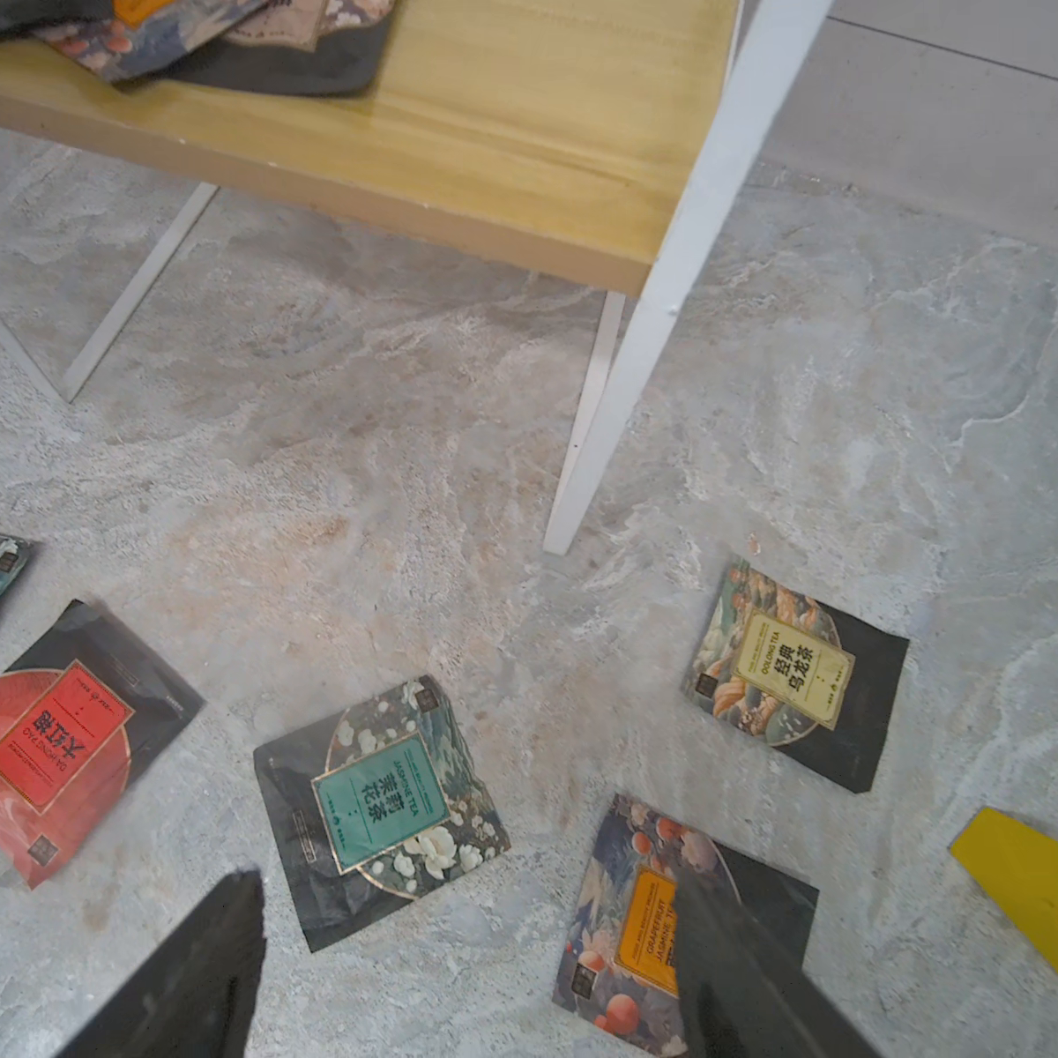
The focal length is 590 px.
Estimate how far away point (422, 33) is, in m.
0.204
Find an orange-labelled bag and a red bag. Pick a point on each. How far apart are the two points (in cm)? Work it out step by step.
Orange-labelled bag: pixel (643, 927), depth ≈ 24.0 cm
Red bag: pixel (57, 742), depth ≈ 26.1 cm
Offset across the image ≈ 25.9 cm
Depth offset = 26.1 - 24.0 = 2.1 cm
Distance = sqrt(offset across the image^2 + depth offset^2) = sqrt(25.9^2 + 2.1^2) = 26.0 cm
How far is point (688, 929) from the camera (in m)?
0.088
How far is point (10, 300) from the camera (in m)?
0.373
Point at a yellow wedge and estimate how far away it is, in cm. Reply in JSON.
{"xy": [1038, 888], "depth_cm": 23.6}
